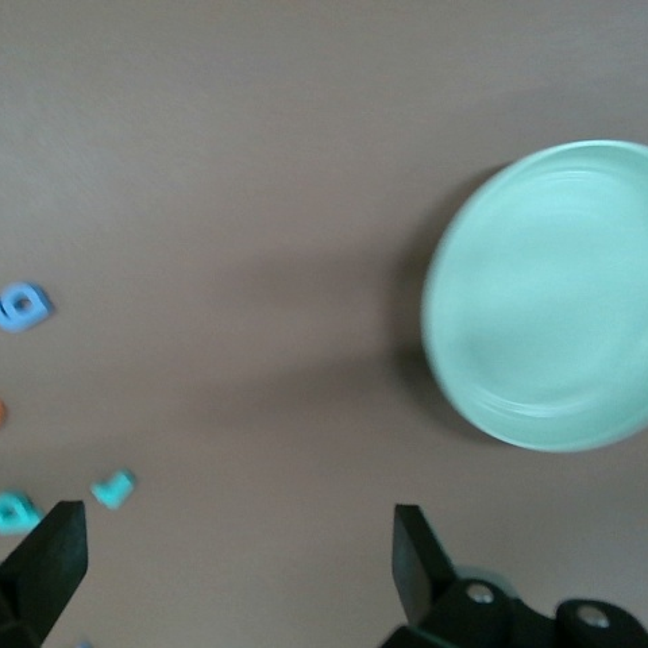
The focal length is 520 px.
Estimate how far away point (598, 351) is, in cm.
35.6
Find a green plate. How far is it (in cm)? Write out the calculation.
Pixel: (564, 300)
Opposite edges: (564, 145), (564, 450)
Size in pixels = 450 - 145 = 305 px
Physical size: about 19.9 cm
Distance = focal length * physical size / size in pixels = 520 * 19.9 / 305 = 33.9 cm
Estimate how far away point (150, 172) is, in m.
0.316
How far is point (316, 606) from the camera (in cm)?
39.8
